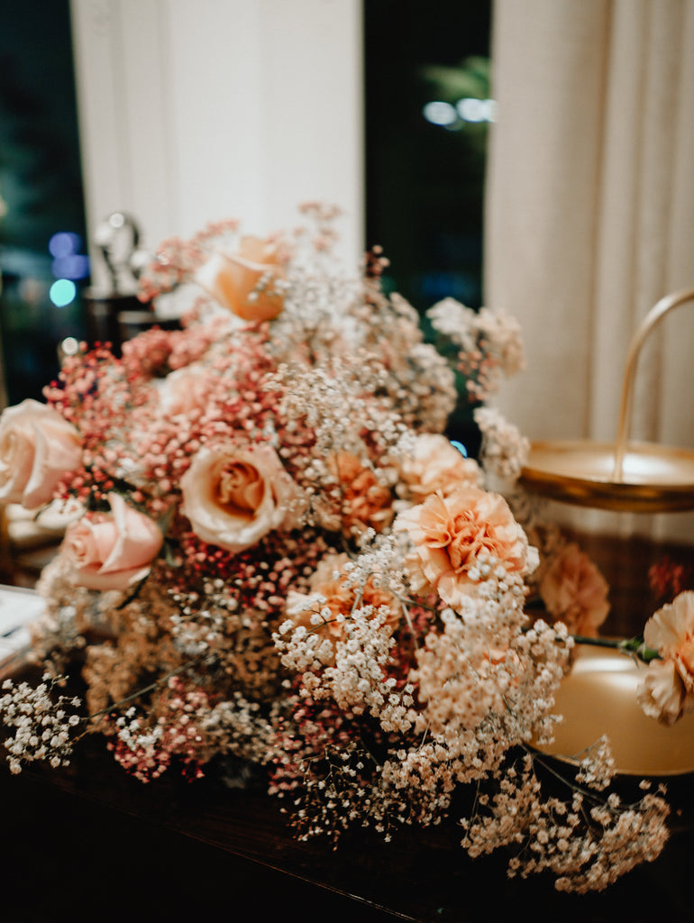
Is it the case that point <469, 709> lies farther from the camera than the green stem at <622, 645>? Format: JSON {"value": false}
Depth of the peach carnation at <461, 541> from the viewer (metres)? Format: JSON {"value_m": 0.544}
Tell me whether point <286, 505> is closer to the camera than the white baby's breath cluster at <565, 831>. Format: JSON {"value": false}
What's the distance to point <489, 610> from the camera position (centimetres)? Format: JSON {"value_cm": 51.0}
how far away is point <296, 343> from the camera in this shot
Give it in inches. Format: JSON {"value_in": 28.3}
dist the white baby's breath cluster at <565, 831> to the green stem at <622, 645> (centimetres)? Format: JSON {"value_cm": 12.7}
